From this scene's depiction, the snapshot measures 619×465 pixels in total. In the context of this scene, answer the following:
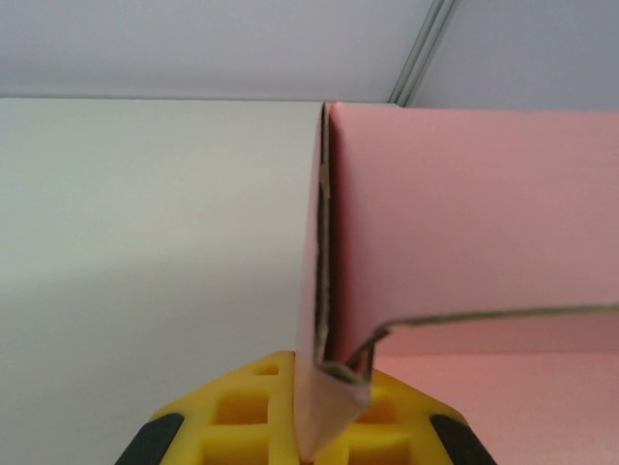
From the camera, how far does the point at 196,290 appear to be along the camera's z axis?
11.52 inches

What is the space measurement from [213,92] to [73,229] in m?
0.361

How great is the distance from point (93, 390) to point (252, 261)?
0.154 metres

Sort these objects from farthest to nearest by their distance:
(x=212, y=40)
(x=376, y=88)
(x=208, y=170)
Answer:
(x=376, y=88)
(x=212, y=40)
(x=208, y=170)

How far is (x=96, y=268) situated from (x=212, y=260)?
8.7 cm

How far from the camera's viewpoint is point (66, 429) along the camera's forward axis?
0.199 meters

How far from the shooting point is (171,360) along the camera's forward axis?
0.244 meters

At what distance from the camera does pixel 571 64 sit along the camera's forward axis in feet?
1.927

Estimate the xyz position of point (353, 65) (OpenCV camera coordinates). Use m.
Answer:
(0.090, -0.316, 0.715)

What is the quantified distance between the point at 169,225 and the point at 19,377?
0.157m

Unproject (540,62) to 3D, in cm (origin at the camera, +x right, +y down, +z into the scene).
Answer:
(38.8, -28.1, 62.2)

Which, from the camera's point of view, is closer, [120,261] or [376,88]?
[120,261]

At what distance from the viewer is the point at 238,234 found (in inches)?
13.88

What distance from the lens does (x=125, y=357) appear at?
0.776ft

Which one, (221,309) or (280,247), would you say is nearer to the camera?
(221,309)

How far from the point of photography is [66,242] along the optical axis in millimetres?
288

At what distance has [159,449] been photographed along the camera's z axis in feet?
0.179
